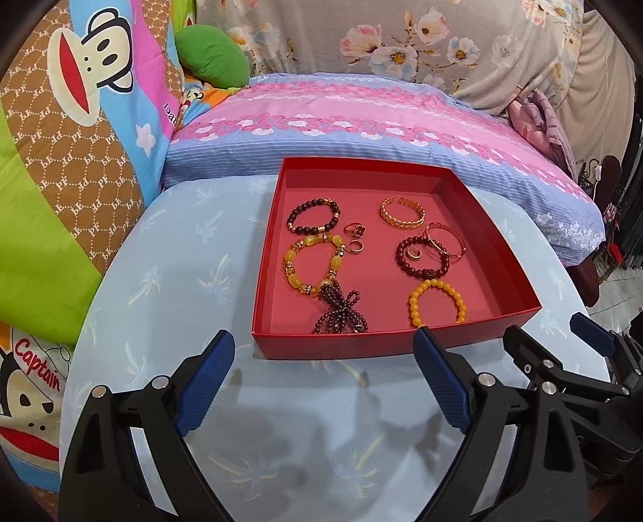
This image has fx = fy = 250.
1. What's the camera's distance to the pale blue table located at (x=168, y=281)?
22.2 cm.
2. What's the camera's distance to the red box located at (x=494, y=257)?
22.4 cm.
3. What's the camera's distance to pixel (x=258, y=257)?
24.8 cm.
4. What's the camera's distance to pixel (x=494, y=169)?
38.6 cm.
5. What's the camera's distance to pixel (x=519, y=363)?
9.7 cm.
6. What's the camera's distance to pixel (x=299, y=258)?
24.7 cm.
